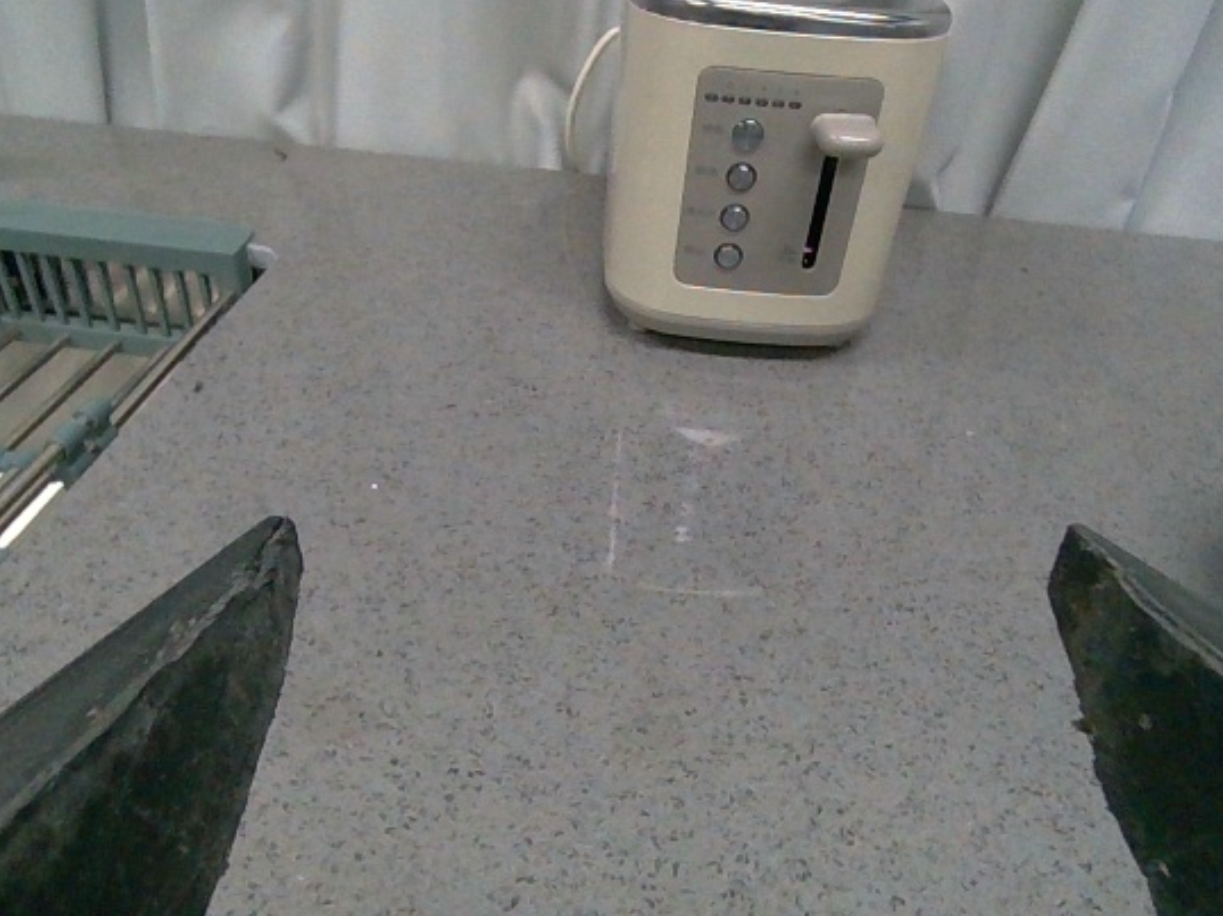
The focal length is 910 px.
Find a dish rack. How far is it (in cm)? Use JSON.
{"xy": [76, 303], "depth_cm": 62.2}
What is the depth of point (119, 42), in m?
0.73
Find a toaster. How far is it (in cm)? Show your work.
Pixel: (783, 53)
Edge pixels: (615, 124), (914, 150)
Apparent size = √((914 − 615)² + (150 − 124)²) = 300 px
Physical size ≈ 14.5 cm
Depth = focal length × physical size ÷ apparent size = 910 × 14.5 ÷ 300 = 44.0 cm
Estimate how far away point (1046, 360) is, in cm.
52.2
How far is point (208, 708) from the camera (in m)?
0.08
